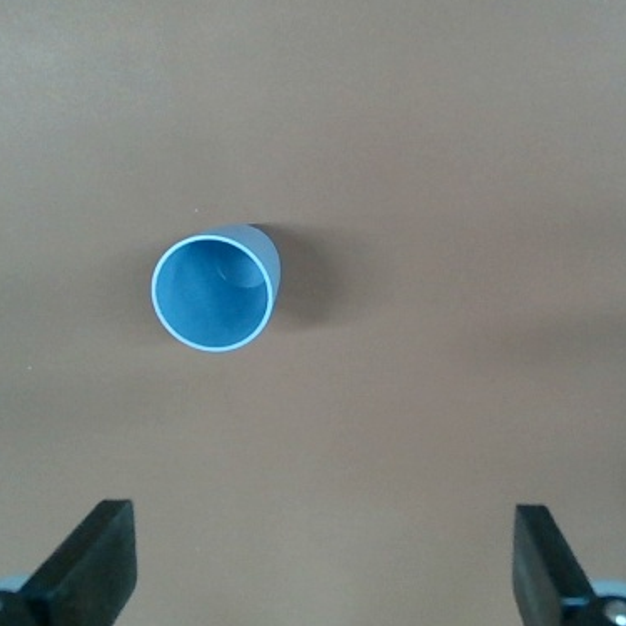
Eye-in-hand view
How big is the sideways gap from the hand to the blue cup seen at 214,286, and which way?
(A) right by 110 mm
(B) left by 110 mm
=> (B)
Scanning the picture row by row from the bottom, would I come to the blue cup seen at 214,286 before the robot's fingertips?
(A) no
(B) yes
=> (A)
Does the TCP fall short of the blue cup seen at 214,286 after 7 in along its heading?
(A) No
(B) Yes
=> (B)
